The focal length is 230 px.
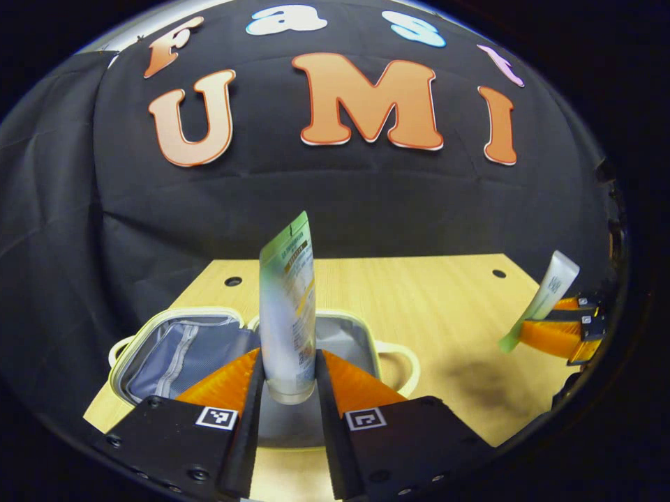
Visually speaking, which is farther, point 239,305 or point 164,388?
point 239,305

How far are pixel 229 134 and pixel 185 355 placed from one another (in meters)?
0.599

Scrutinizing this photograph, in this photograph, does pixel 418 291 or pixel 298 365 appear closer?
pixel 298 365

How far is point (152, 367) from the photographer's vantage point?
24.4 centimetres

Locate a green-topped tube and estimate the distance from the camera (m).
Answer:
(287, 299), 0.100 m

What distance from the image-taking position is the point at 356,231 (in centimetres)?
68.2

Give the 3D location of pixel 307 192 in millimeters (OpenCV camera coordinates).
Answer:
(-72, -185, 594)

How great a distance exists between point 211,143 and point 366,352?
0.667 m

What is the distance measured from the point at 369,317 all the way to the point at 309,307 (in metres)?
0.431

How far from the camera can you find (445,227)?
2.200ft

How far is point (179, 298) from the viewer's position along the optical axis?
532 mm

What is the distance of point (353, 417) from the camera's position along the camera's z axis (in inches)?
2.44

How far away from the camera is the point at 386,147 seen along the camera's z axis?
52.9 cm

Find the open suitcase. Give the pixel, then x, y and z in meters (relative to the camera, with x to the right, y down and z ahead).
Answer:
(174, 345), at (-0.301, 0.213, 0.312)

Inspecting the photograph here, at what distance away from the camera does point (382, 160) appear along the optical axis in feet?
1.804

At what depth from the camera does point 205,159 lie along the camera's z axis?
495 mm

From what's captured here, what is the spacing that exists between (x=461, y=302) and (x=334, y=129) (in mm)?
611

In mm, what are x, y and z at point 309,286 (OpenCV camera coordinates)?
(-13, 21, 115)

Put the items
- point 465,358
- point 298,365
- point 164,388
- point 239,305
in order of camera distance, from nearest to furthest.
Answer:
1. point 298,365
2. point 164,388
3. point 465,358
4. point 239,305
